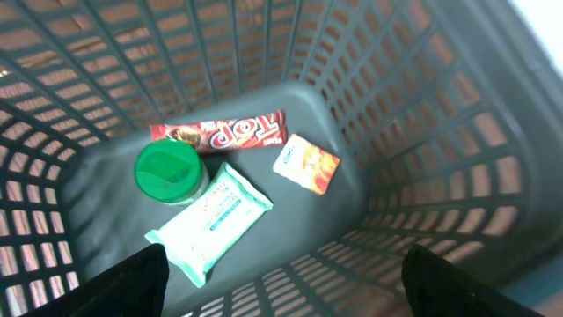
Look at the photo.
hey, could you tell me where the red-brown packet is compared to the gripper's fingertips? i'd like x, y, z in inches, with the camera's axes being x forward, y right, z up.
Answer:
(11.2, -3.4, 2.5)
